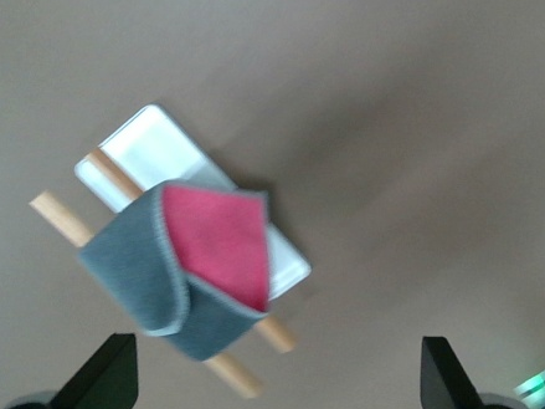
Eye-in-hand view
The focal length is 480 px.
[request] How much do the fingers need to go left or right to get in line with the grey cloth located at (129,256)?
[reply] left 12.5 cm
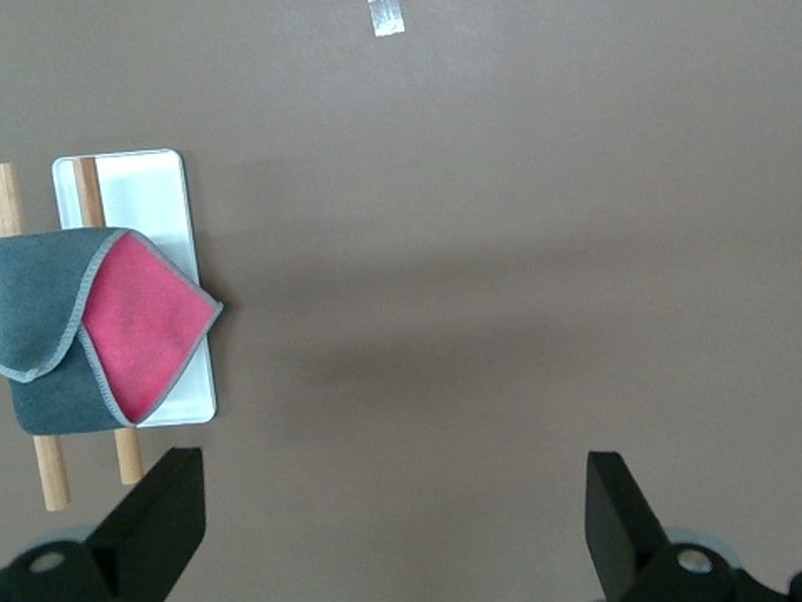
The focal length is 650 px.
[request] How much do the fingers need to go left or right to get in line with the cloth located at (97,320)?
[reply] left 22.5 cm
